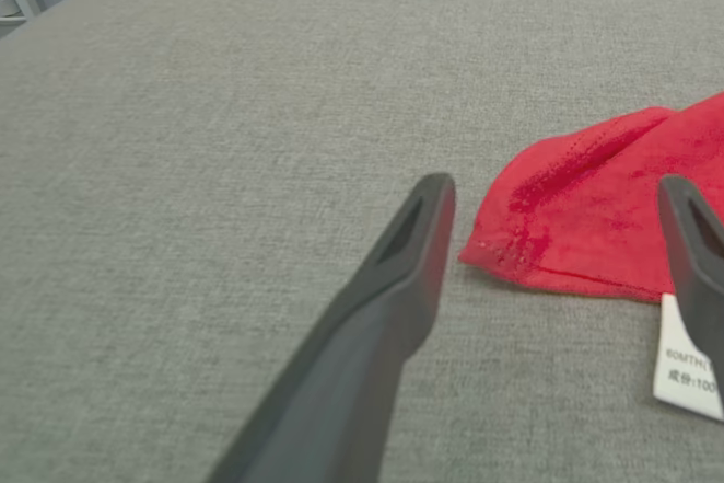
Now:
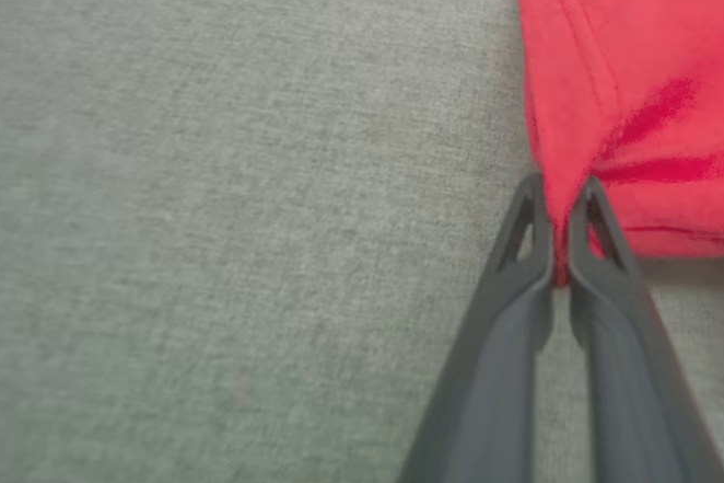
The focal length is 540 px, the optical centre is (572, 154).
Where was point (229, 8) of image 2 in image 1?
[260, 331]
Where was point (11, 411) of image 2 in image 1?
out of view
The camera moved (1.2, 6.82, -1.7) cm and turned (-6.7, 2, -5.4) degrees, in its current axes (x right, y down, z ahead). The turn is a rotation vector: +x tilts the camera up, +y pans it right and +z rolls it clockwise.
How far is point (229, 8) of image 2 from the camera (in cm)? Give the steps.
In image 1: (260, 331)
Lens distortion: small
Corrected for the turn = (260, 331) rotated by (6.7, -2, 5.4) degrees = (231, 236)
Shift in y = 236 - 8 = 228 px
Pixels from centre = 236 - 154 = 82 px
Depth = (focal length × move down - pixels from centre × move ahead) / shift = (540 × 6.82 - 82 × (-1.7)) / 228 = (3682.8 - (-139.4)) / 228 = 3822.2 / 228 = 16.8 cm
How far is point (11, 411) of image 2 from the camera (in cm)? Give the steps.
In image 1: out of view, so can't triangulate
Depth by eye ≈ 9.5 cm
